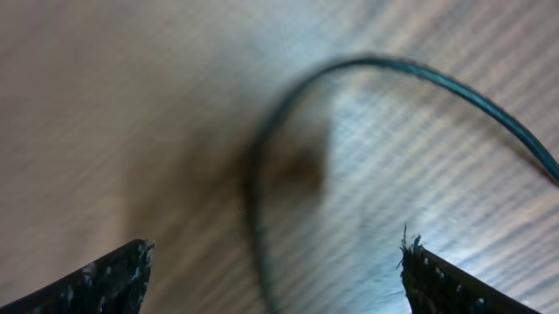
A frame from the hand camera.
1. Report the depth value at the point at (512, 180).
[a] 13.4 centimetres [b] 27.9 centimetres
[a] 13.4 centimetres
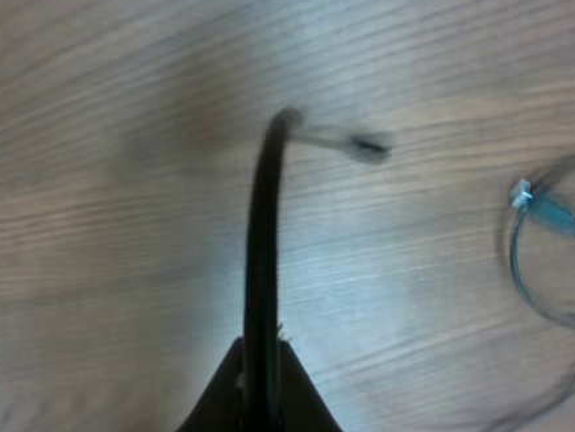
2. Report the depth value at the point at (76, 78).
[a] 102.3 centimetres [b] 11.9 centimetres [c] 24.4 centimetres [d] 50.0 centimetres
[c] 24.4 centimetres
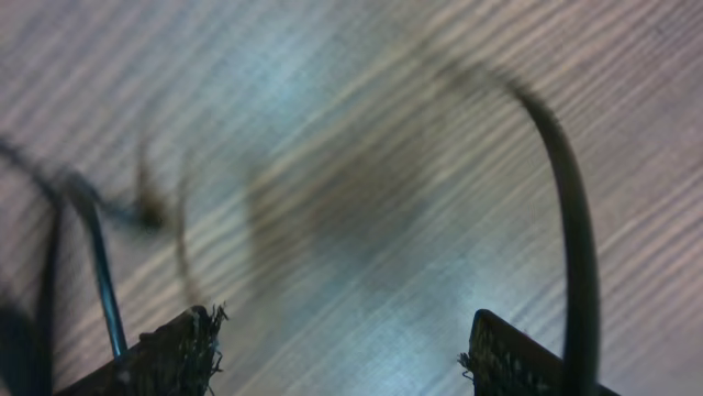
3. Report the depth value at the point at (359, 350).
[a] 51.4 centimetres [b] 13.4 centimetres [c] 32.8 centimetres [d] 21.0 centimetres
[d] 21.0 centimetres
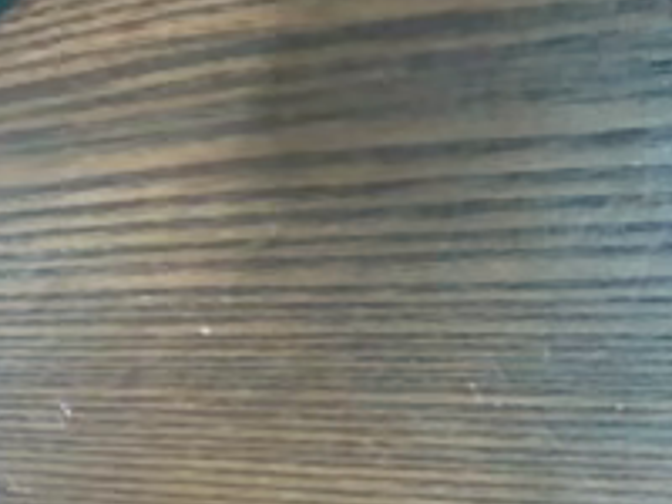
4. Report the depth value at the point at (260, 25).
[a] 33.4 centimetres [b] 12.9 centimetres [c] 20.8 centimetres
[b] 12.9 centimetres
